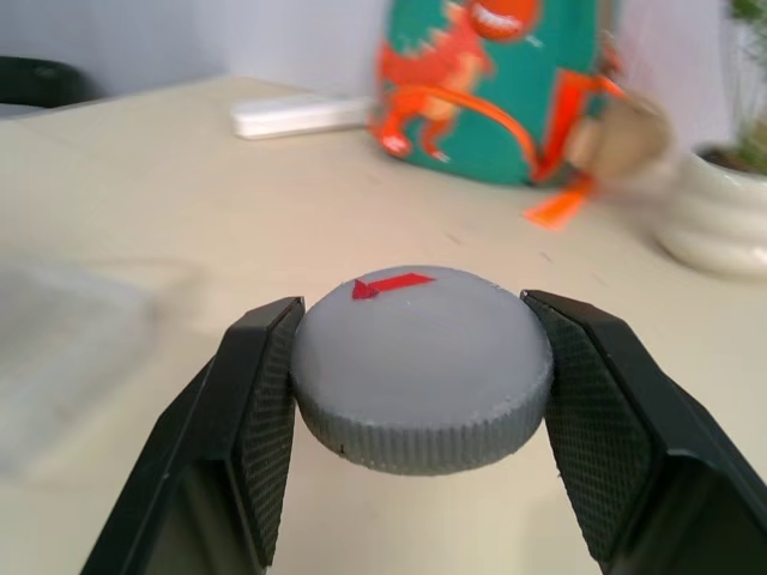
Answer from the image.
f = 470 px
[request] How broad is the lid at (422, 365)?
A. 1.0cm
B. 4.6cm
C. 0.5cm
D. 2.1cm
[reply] B
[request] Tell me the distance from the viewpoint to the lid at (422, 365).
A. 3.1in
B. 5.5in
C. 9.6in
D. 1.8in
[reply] A
